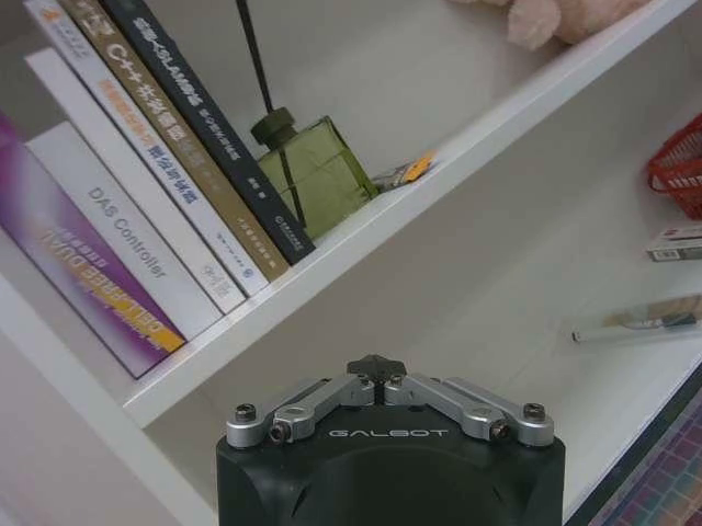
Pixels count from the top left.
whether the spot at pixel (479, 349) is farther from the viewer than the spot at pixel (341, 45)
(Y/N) Y.
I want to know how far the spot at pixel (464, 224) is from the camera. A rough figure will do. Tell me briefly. Around 0.56 m.
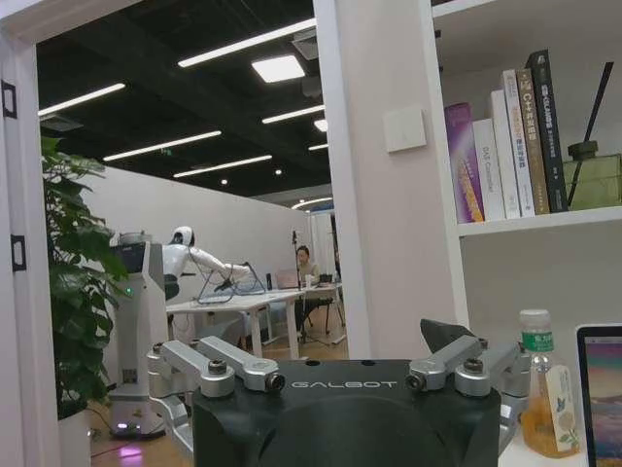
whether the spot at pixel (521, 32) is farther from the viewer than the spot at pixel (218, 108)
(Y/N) N.
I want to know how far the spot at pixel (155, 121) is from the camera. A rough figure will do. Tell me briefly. Around 6.76 m.
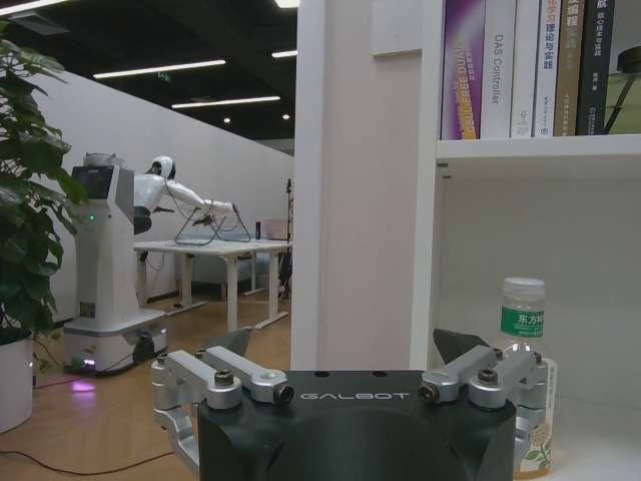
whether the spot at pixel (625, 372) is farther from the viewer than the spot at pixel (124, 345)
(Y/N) N.
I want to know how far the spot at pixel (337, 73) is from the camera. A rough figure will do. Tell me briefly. Around 0.68 m.
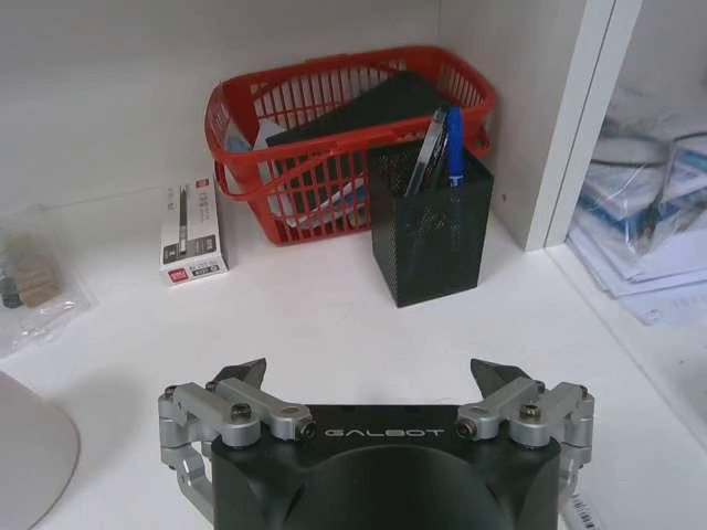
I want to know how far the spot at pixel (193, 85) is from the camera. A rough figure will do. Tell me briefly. Around 0.46 m.
